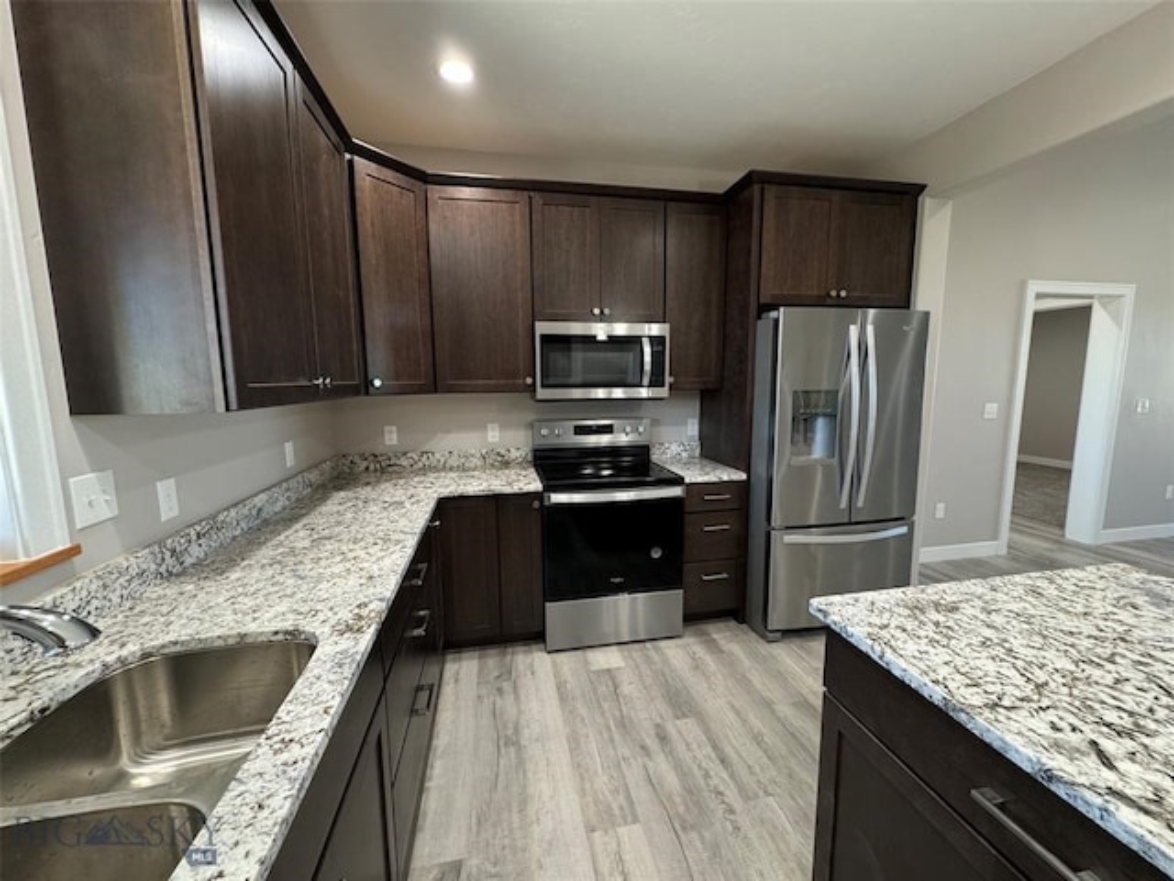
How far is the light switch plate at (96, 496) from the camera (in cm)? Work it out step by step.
Opposite edges: (88, 472), (97, 524)
Actual size ~ 11.8 cm
Apparent size = sqrt((97 - 88)**2 + (524 - 472)**2) = 53 px
Focal length ~ 480 px
Distance from the camera = focal length * actual size / apparent size = 480 * 11.8 / 53 = 106.9 cm
